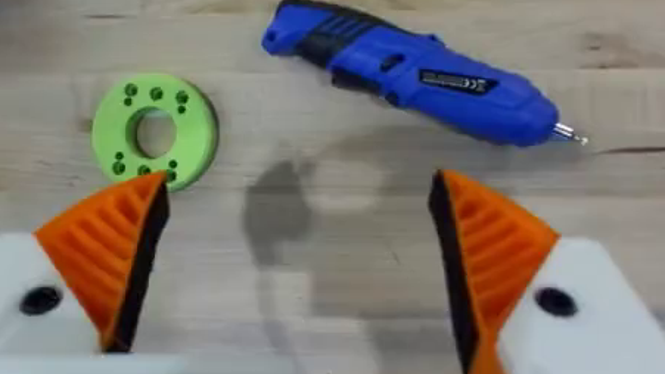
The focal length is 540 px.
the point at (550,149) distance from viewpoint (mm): 399
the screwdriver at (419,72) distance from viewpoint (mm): 353
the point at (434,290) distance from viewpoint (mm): 399
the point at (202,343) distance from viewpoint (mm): 399
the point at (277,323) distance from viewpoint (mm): 399
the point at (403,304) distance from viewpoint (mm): 400
